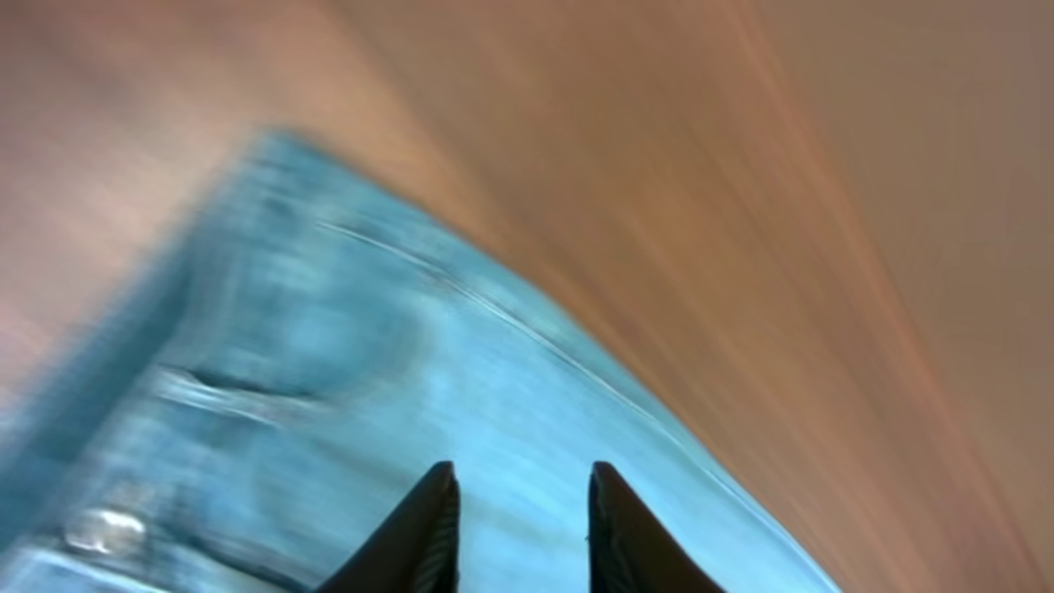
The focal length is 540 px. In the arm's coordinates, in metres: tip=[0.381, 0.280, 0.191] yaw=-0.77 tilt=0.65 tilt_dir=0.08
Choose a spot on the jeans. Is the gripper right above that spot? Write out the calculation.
Jeans: pixel (326, 353)
Spot straight below the gripper: (351, 367)
Offset right in the picture ≈ -0.013 m
Offset up in the picture ≈ 0.007 m
Picture right, in the arm's axes = (cos(yaw), sin(yaw)) = (cos(-0.77), sin(-0.77)) = (0.718, -0.696)
Picture up, in the arm's axes = (-sin(yaw), cos(yaw)) = (0.696, 0.718)
Move = offset right * picture right + offset up * picture up = -0.013 * (0.718, -0.696) + 0.007 * (0.696, 0.718) = (-0.004, 0.014) m
Target = tip + move = (0.381, 0.280) + (-0.004, 0.014) = (0.377, 0.294) m
Length of the move = sqrt((-0.004)^2 + 0.014^2) = 0.015 m
Lined up (within 0.02 m)? 0.015 < 0.02, so yes
